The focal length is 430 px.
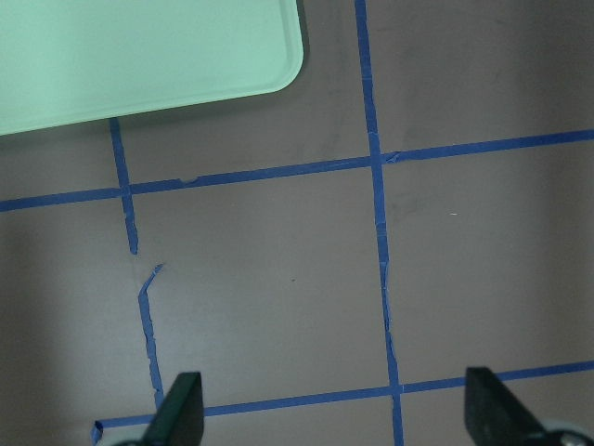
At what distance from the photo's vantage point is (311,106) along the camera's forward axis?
0.410 m

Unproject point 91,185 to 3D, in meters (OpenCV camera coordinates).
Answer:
(-0.200, -0.039, 0.416)

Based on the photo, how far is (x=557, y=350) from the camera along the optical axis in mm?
447

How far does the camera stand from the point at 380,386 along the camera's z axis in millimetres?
448

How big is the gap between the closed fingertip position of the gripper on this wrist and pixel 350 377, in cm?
30.5

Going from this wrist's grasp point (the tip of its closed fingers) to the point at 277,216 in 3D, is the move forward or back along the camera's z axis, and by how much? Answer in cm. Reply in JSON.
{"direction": "forward", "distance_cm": 26.3}

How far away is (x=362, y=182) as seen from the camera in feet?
1.380

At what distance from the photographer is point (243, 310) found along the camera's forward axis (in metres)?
0.435

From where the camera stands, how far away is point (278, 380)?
444mm

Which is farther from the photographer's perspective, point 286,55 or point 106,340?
point 106,340

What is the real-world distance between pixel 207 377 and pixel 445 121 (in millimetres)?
349

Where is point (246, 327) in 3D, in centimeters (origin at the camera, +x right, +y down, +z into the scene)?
(-5.3, 10.4, 43.7)

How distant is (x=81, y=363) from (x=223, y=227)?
0.667 ft

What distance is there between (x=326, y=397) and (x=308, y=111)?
11.44 inches

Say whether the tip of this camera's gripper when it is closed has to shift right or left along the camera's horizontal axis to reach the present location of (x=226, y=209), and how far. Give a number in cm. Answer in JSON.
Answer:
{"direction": "left", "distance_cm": 8.2}

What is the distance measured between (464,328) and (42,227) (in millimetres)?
434

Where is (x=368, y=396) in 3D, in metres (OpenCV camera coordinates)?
(0.073, 0.178, 0.449)

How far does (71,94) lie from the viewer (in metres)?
0.401

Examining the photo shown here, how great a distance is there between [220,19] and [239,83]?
59 mm

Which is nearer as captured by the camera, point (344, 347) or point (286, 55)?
point (286, 55)

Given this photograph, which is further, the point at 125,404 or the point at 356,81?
the point at 125,404

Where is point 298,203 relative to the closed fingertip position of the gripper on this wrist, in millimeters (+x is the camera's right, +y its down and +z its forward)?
(-12, -80, 262)

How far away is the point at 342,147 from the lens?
416 mm

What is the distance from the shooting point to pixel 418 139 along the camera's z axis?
16.40 inches

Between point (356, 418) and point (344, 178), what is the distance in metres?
0.251
